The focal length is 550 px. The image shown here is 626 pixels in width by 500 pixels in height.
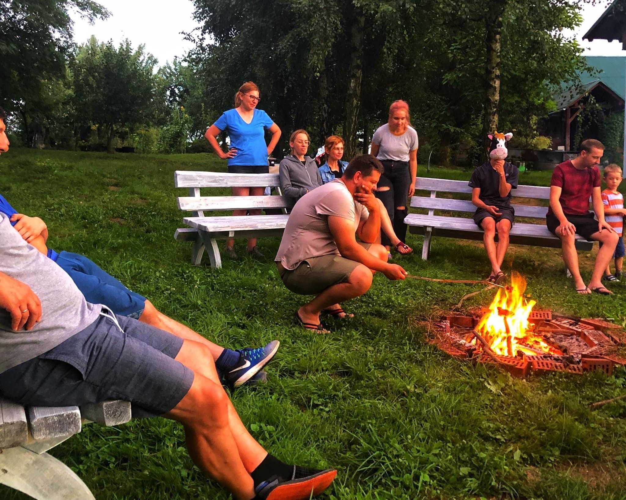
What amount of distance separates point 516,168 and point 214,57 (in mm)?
12736

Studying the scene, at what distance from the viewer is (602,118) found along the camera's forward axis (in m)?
25.9

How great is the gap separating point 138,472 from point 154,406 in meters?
0.80

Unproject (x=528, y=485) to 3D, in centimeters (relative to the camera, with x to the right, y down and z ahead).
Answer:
(96, 106, 247)

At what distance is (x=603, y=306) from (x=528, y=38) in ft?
28.6

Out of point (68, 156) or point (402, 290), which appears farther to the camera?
point (68, 156)

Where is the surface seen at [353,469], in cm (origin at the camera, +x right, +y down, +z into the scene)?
(19, 103, 259)

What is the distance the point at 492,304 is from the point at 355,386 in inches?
59.2

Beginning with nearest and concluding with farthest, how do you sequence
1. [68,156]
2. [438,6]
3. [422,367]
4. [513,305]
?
[422,367], [513,305], [438,6], [68,156]

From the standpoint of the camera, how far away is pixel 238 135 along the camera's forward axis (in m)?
6.68

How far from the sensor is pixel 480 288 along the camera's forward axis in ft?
18.9

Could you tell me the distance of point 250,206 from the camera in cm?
655

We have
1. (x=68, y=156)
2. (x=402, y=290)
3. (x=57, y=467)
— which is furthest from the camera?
(x=68, y=156)

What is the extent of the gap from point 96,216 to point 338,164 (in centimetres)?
359

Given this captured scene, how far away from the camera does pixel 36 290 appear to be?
1.72 meters

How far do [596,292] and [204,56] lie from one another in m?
16.4

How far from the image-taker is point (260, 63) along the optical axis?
15008mm

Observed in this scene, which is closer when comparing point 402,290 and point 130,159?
point 402,290

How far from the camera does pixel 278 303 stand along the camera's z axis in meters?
4.84

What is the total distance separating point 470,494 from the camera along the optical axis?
2.45 metres

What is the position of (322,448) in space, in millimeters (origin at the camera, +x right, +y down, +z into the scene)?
(44, 976, 2711)

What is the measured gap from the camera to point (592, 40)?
17484 millimetres

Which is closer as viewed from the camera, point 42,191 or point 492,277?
point 492,277
